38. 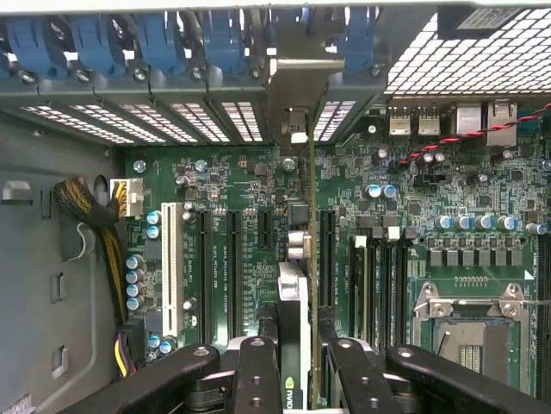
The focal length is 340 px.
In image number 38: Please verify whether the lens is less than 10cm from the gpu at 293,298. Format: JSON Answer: {"result": false}
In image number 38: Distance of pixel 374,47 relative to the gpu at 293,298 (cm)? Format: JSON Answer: {"result_cm": 9.3}
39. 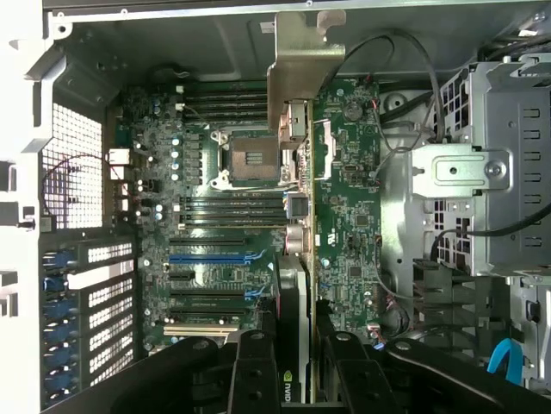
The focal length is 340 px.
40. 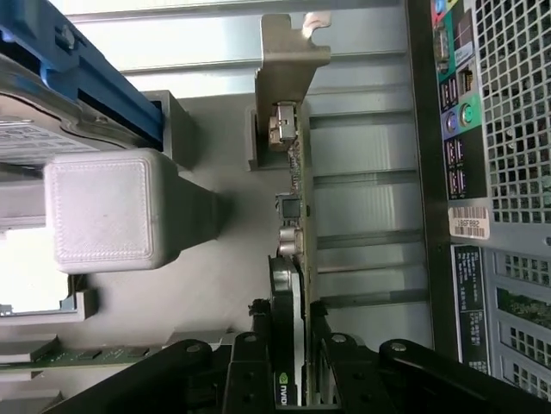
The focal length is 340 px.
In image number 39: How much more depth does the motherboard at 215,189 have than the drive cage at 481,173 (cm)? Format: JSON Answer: {"result_cm": 9.3}
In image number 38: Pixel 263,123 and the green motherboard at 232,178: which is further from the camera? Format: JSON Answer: {"result": "green motherboard at 232,178"}
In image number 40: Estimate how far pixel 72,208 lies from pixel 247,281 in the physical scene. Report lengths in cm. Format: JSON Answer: {"result_cm": 15.1}
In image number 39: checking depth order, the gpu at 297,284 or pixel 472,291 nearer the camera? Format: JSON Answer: {"result": "gpu at 297,284"}
